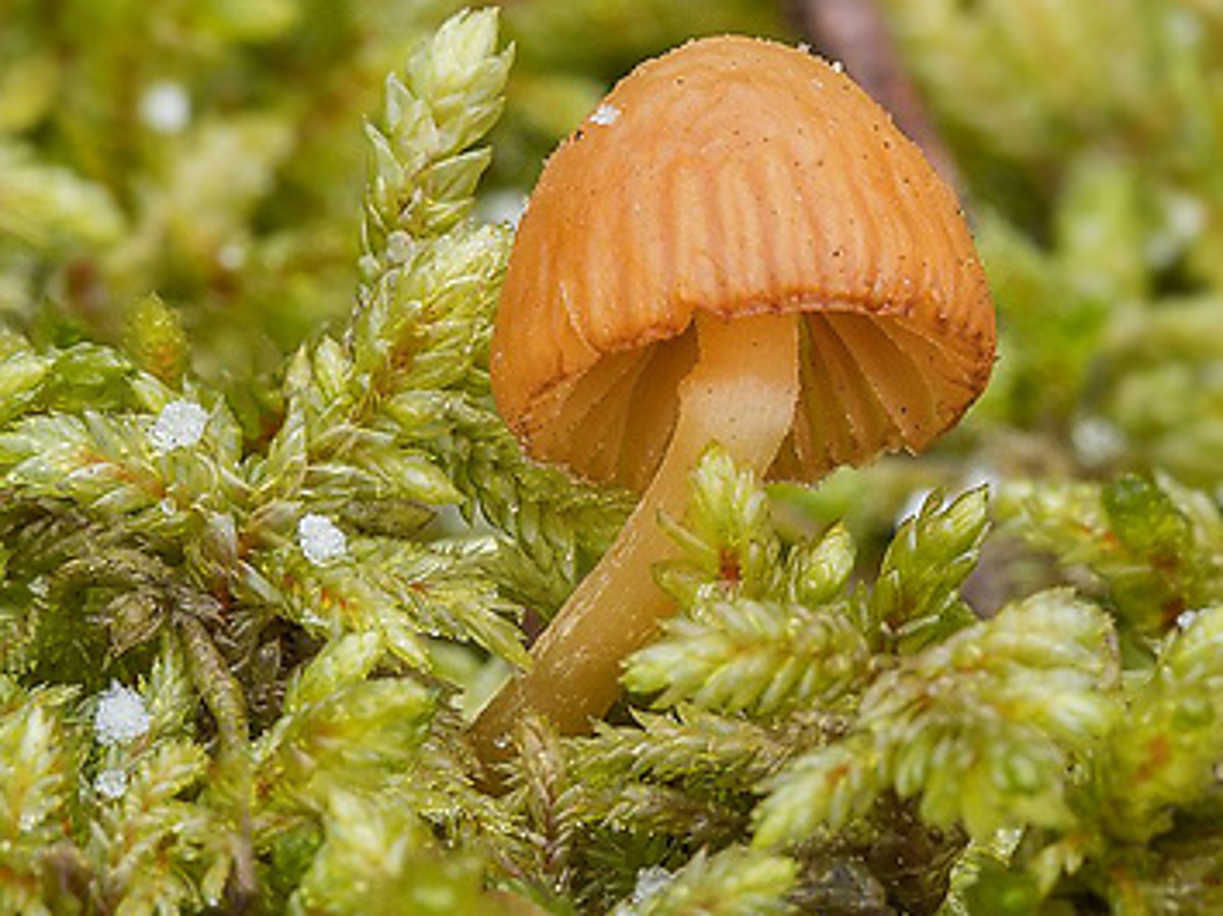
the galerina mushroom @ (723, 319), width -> 0.8 cm
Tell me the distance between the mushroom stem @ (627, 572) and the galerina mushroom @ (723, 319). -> 0.6 cm
